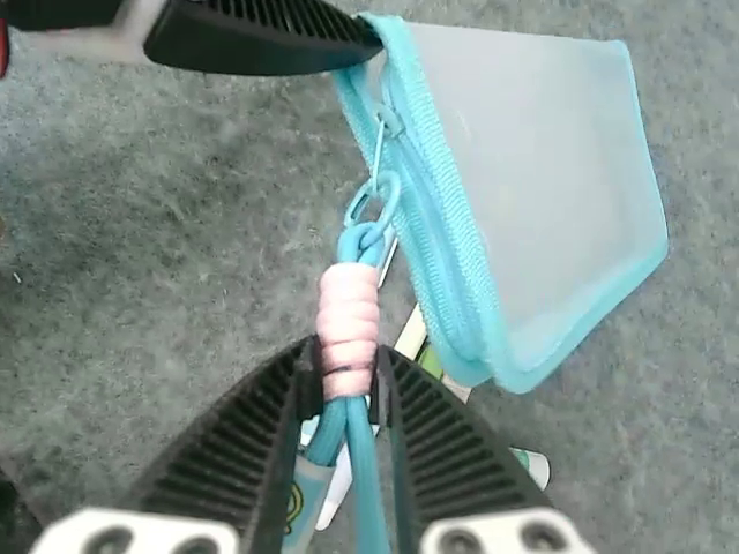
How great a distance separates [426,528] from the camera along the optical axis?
79 millimetres

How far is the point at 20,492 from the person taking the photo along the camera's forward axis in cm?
23.3

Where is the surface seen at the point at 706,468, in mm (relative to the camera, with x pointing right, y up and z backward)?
(195, -114, -312)

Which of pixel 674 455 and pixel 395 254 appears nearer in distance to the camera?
pixel 395 254

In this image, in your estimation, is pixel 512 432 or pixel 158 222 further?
pixel 512 432

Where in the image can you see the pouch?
[543,196]

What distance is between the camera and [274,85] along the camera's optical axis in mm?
266

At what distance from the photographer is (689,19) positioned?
0.34 meters

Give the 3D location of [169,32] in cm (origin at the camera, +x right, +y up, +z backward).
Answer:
(-4.9, 5.6, -12.0)

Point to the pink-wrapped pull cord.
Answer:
(348, 316)

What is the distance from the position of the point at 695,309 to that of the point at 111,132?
0.34 metres

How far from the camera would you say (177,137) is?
25.5 cm

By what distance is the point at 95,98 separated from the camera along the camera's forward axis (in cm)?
24.8

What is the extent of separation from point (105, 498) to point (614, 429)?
0.27m

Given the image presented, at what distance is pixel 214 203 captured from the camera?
257 mm

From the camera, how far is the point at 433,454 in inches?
3.74

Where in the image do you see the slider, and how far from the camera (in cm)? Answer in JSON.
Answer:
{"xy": [386, 122], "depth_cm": 17.2}

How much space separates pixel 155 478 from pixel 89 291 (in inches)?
7.50

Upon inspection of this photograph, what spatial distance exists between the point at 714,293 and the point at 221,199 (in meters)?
0.29

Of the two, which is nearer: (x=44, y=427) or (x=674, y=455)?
(x=44, y=427)
